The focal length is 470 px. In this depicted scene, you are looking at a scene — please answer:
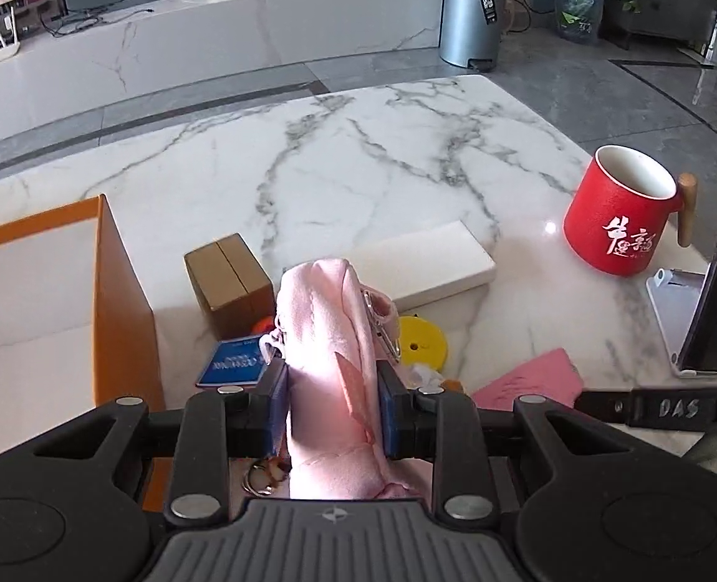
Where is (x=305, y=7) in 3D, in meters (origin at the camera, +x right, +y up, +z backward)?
(-0.191, 1.067, -1.512)

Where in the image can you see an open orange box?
(118, 273)

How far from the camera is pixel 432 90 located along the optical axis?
0.621 metres

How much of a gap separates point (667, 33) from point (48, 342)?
11.304ft

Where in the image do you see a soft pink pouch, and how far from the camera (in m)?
(328, 342), 0.141 m

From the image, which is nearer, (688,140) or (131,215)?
(131,215)

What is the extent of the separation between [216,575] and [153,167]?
0.515 meters

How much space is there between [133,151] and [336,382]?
50.0 centimetres

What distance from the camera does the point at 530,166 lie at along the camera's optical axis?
49.9 centimetres

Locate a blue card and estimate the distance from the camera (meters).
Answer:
[232,364], 0.268 meters

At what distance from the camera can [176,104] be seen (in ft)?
4.749

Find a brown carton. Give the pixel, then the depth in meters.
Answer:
(229, 280), 0.295 meters

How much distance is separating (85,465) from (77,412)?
27.1cm

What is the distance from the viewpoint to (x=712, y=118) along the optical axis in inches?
66.18

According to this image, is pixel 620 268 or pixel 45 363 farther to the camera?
pixel 620 268

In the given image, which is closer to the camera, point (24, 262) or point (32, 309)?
point (24, 262)

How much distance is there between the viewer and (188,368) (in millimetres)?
314

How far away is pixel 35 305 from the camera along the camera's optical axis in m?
0.291

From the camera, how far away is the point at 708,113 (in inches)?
67.49

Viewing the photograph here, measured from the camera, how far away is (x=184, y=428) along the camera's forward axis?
0.083m

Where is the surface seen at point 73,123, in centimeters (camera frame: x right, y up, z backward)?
(-103.7, 59.9, -138.4)
